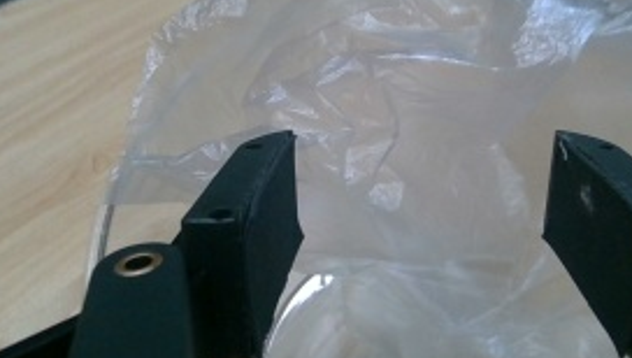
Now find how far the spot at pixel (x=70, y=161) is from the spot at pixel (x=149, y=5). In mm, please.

147

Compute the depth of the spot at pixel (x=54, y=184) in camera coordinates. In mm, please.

307

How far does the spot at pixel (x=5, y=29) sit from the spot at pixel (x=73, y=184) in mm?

160

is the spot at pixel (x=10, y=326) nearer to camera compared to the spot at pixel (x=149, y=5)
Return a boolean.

true

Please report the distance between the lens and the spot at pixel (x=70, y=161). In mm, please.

316

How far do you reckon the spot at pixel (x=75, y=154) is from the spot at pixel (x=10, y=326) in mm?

102

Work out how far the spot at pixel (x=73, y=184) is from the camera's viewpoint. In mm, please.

306

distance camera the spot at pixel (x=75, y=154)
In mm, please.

319

